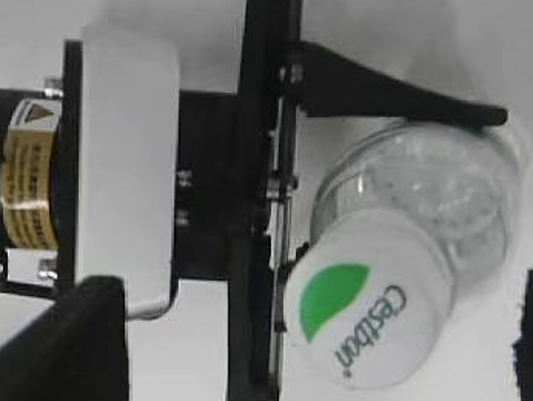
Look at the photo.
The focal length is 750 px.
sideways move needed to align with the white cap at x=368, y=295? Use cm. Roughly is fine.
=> right: 1
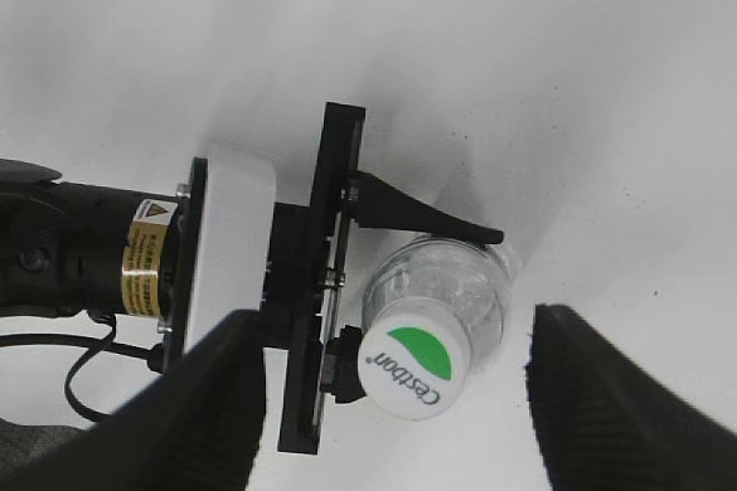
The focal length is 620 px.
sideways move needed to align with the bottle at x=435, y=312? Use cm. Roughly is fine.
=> right: 1
